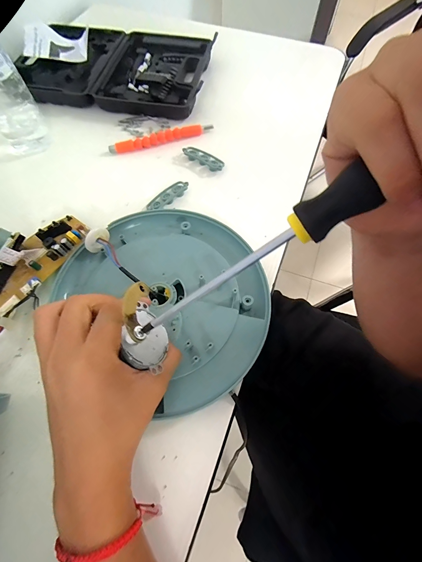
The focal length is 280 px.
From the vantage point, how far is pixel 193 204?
1.303 feet

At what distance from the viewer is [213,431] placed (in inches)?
10.86

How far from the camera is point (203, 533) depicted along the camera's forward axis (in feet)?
2.70

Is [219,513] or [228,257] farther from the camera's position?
[219,513]

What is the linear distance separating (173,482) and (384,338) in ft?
0.83

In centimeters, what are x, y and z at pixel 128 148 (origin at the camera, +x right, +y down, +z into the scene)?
(-12.8, -20.5, 42.9)

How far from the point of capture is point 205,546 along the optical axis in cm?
80.4

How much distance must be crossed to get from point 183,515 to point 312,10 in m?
1.51

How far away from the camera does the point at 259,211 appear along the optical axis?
38.5 cm

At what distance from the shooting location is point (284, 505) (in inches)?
15.82

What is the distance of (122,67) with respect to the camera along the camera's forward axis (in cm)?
49.5

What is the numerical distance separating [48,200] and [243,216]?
0.28 meters

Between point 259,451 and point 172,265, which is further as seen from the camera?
point 259,451

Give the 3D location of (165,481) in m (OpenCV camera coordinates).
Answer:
(-0.042, 0.187, 0.259)

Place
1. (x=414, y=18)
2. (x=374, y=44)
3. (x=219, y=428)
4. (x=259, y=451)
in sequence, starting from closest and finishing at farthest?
(x=219, y=428) → (x=259, y=451) → (x=414, y=18) → (x=374, y=44)

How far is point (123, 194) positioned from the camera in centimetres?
40.0

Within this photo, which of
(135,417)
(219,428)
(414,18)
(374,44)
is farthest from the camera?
(374,44)

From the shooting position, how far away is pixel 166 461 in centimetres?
26.4

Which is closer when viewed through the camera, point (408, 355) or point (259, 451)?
point (408, 355)

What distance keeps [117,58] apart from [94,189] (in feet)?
0.94

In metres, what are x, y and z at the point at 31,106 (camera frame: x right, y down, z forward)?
(-0.276, -0.267, 0.424)

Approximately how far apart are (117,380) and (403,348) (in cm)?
28.4

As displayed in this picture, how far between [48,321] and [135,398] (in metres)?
0.09
